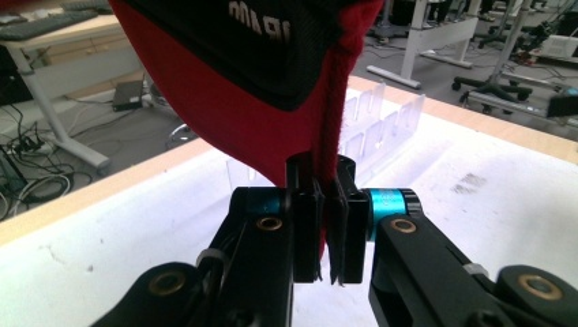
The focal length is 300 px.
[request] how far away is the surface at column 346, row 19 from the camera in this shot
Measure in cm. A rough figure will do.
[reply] About 7 cm from the camera.
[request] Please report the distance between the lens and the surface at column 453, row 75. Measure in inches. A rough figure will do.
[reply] 97 in or so.
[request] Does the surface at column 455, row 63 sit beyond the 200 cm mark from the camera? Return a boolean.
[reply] true
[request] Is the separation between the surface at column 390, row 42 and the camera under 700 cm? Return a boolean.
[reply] true
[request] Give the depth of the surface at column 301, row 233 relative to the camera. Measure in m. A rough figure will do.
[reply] 0.09 m from the camera.
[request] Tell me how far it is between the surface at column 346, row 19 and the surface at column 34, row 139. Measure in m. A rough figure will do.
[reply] I get 2.13 m.
